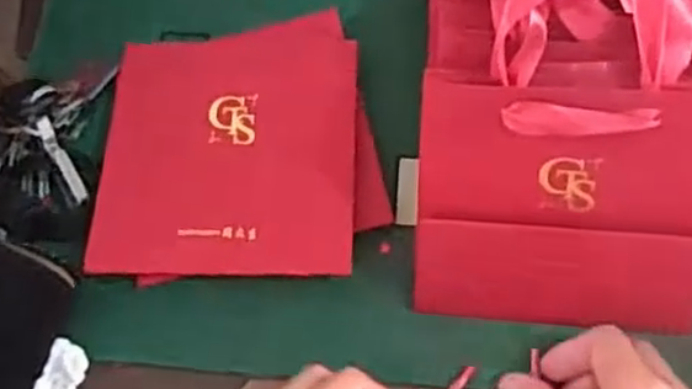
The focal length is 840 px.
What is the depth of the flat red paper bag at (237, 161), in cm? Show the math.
Endpoints: (104, 147), (356, 147)
Physical size ≈ 14.2 cm
Size in pixels = 356 - 104 = 252 px
Distance from the camera = focal length * physical size / size in pixels = 840 * 14.2 / 252 = 47.3 cm
